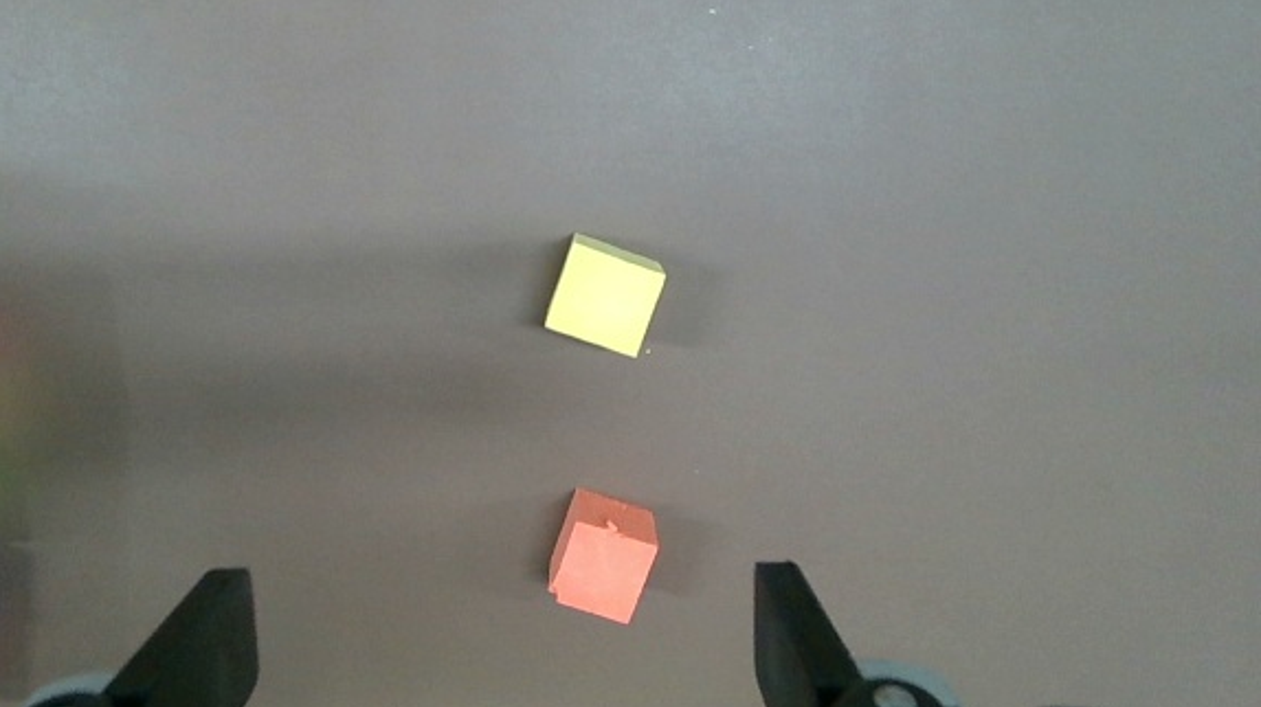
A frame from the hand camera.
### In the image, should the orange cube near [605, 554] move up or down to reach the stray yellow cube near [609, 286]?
up

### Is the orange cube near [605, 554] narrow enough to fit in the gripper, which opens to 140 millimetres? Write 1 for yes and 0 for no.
1

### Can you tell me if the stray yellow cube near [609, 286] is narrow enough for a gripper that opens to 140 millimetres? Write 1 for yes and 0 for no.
1

